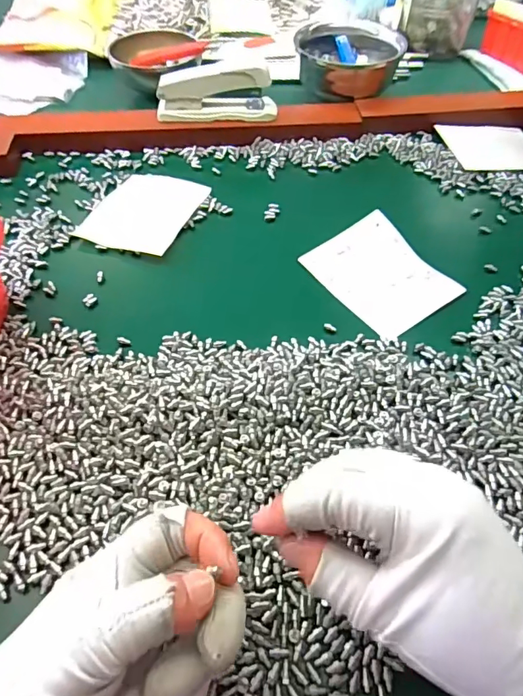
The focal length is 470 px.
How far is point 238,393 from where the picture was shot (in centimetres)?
30.7

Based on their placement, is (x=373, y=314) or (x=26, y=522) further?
(x=373, y=314)

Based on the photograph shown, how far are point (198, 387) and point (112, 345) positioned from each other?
84 mm

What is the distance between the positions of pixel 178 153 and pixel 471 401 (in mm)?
388

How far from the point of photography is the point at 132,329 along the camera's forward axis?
360 mm

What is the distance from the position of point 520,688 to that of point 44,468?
25.8 cm

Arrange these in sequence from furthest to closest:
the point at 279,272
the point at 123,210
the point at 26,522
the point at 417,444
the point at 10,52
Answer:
1. the point at 10,52
2. the point at 123,210
3. the point at 279,272
4. the point at 417,444
5. the point at 26,522

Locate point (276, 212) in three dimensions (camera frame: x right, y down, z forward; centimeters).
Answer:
(1.5, -12.8, 44.7)

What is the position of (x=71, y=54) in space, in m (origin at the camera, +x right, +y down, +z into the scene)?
(-0.253, -0.391, 0.629)

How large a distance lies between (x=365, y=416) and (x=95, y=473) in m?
0.172

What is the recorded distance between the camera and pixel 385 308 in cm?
37.5

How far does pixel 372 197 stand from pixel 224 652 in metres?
0.416

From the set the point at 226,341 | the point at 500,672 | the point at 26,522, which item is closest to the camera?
the point at 500,672

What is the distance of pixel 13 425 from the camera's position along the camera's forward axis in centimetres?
30.4

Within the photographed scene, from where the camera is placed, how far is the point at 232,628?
0.182 m

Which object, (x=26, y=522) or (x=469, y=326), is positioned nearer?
(x=26, y=522)

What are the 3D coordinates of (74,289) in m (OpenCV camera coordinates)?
(-0.154, -0.049, 0.390)

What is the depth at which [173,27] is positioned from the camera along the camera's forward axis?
2.181 feet

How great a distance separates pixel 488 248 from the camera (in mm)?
422

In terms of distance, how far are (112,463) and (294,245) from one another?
0.797 feet

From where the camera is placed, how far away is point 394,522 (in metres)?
0.180

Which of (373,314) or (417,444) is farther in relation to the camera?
(373,314)

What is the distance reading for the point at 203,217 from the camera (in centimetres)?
44.7
